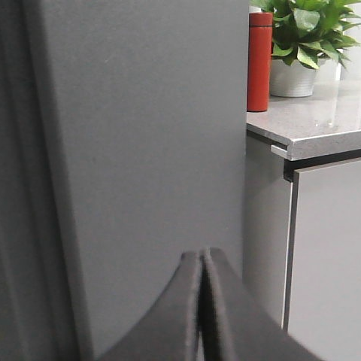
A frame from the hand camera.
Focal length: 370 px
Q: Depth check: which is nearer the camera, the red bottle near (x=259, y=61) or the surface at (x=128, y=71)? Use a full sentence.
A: The red bottle near (x=259, y=61) and the surface at (x=128, y=71) differ in depth, and the closer of them is the surface at (x=128, y=71).
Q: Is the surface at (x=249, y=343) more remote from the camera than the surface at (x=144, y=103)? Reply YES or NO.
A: NO.
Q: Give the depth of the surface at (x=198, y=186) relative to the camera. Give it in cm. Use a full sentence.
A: Measured from the camera, the surface at (x=198, y=186) is 67.7 centimeters away.
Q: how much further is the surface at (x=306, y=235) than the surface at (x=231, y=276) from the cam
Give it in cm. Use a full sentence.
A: The offset in depth of the surface at (x=306, y=235) relative to the surface at (x=231, y=276) is 78.8 centimeters.
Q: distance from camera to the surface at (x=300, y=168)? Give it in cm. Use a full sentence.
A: Judging by eye, the surface at (x=300, y=168) is 81.5 centimeters from the camera.
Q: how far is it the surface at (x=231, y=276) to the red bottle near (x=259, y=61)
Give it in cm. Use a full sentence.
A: Going straight from the surface at (x=231, y=276) to the red bottle near (x=259, y=61) covers 91.0 centimeters.
